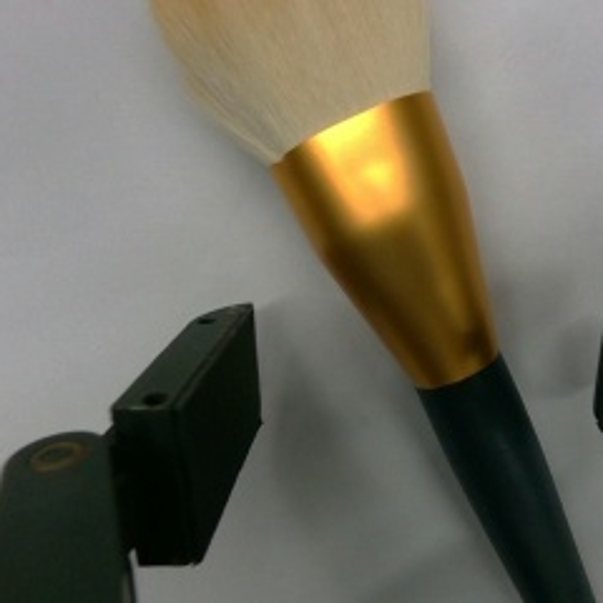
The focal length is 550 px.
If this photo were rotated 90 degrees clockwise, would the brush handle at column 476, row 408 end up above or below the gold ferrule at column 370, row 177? below
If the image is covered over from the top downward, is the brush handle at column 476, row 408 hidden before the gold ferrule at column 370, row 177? no
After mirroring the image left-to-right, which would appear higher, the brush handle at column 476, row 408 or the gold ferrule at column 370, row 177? the gold ferrule
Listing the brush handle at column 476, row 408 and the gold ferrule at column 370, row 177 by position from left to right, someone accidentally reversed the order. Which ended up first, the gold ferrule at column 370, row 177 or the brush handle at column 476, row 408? the brush handle
